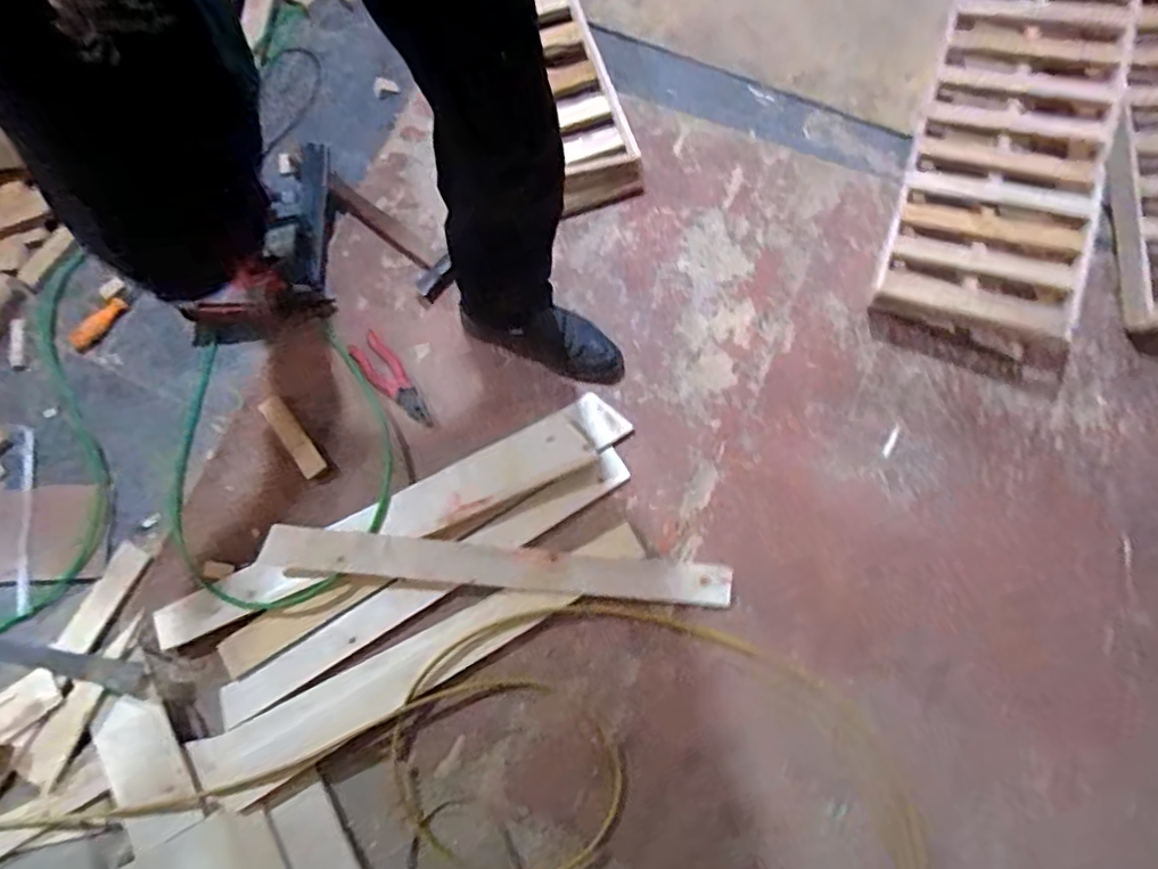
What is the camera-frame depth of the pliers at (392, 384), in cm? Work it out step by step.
Opposite edges: (364, 344), (432, 427)
Actual size across the view ≈ 17.7 cm
Size in pixels = √((432 − 364)² + (427 − 344)²) = 107 px
Focal length ≈ 640 px
Distance from the camera = focal length × actual size / size in pixels = 640 × 17.7 / 107 = 105.9 cm
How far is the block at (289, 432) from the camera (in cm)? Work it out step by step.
Opposite edges: (265, 398), (321, 476)
Actual size across the view ≈ 15.6 cm
Size in pixels = √((321 − 265)² + (476 − 398)²) = 96 px
Distance from the camera = focal length × actual size / size in pixels = 640 × 15.6 / 96 = 104.0 cm
